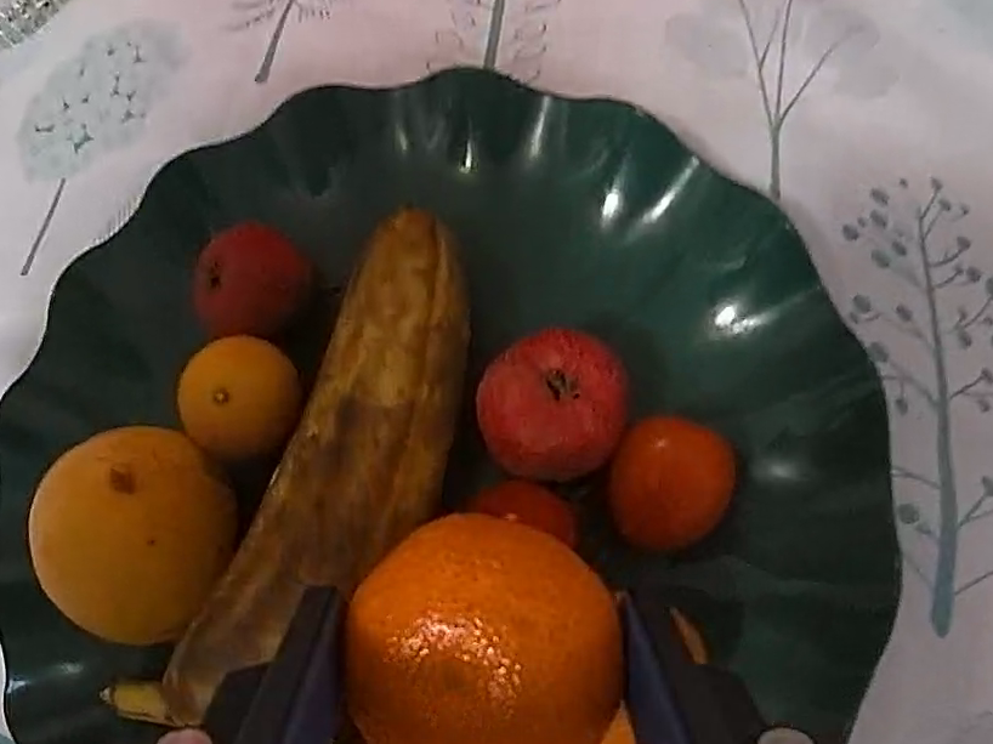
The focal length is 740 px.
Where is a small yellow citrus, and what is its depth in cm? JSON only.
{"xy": [237, 397], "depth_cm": 16.7}
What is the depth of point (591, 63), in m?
0.220
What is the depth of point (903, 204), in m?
0.188
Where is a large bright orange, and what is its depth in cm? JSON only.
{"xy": [486, 658], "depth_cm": 10.0}
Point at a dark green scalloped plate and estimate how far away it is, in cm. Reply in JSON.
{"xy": [722, 257], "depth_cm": 17.3}
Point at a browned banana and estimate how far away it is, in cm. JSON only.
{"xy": [358, 427], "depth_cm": 15.5}
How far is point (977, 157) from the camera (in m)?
0.187
